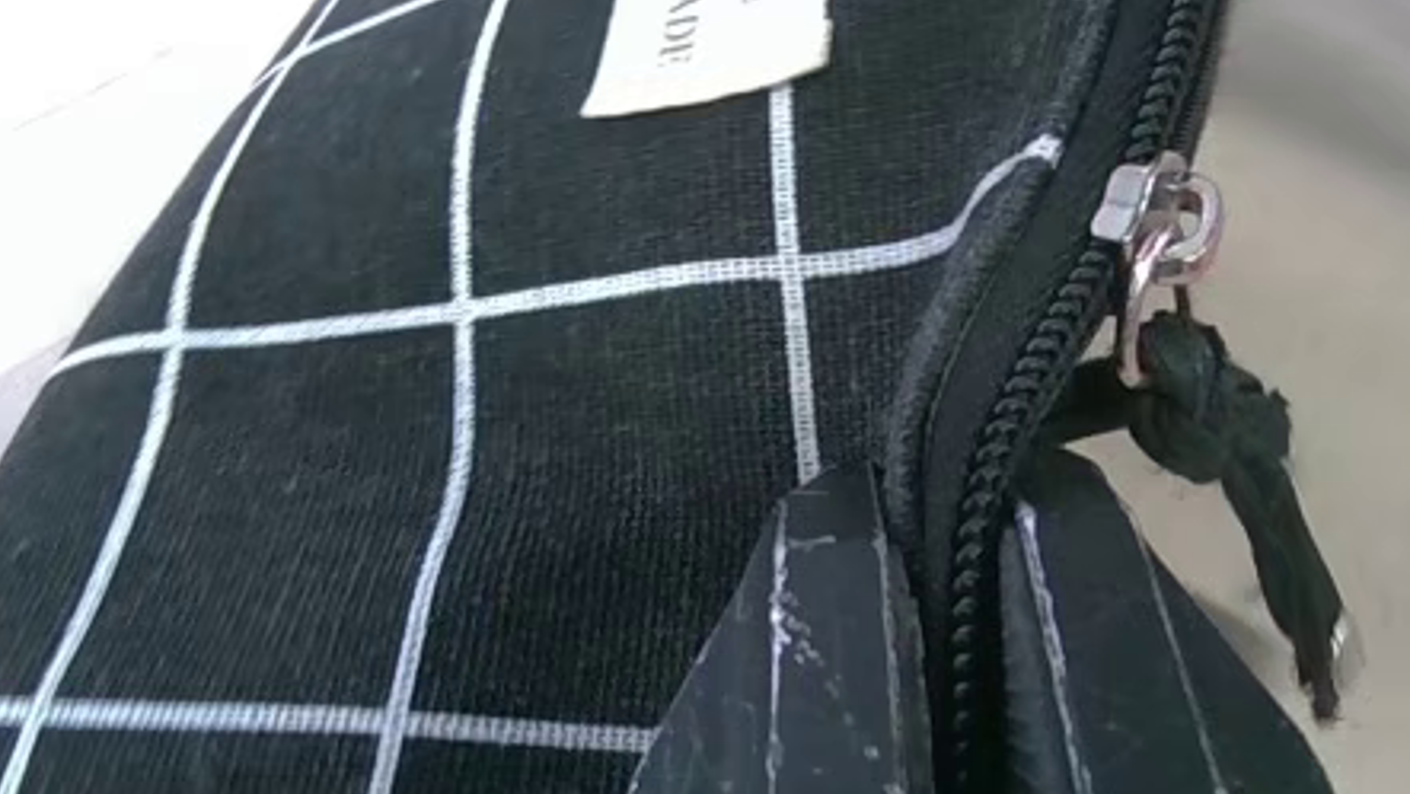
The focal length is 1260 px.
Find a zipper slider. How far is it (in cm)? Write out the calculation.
Location: (1162, 208)
Endpoints: (1116, 334), (1183, 161)
Apparent size = √((1183 − 1116)² + (334 − 161)²) = 186 px
True size ≈ 1.4 cm
Distance = focal length × true size ÷ apparent size = 1260 × 1.4 ÷ 186 = 9.5 cm
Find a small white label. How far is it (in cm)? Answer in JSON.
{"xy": [722, 17], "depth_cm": 13.2}
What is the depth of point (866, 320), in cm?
10.8
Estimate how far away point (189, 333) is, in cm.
14.3
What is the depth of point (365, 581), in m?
0.116
